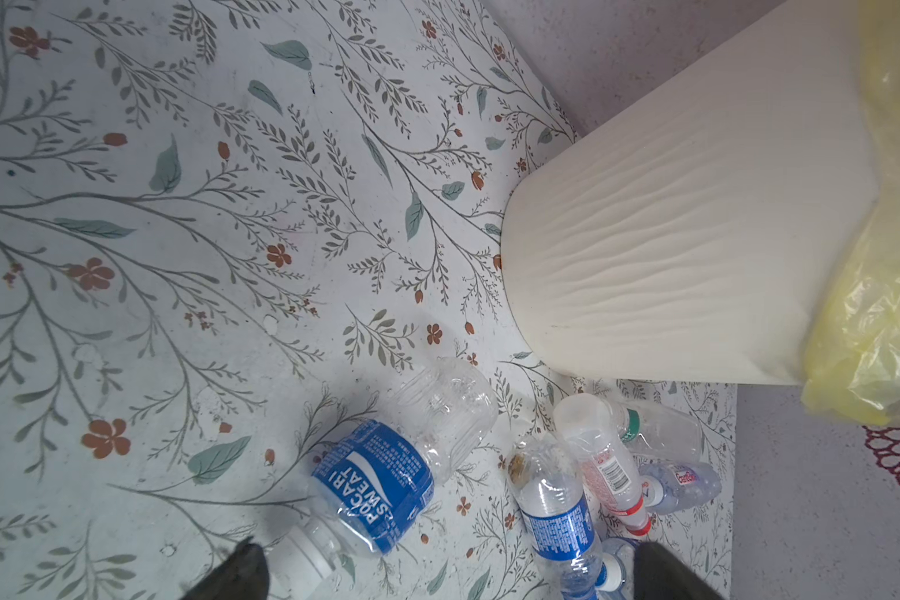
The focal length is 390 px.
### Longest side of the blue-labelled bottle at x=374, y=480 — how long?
Roughly 19.0 centimetres

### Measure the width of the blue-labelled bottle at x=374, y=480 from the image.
Roughly 6.1 centimetres

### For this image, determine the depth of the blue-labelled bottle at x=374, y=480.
Roughly 21.3 centimetres

